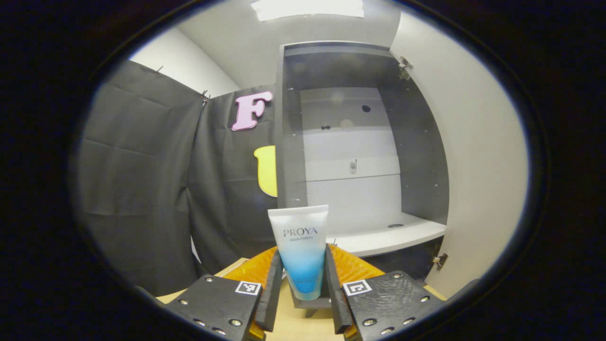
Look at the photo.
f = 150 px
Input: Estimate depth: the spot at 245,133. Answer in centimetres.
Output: Around 67.5 cm.
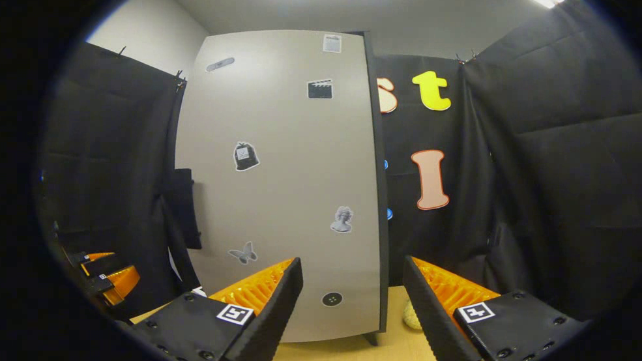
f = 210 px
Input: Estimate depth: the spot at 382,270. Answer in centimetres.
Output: Around 34.2 cm.
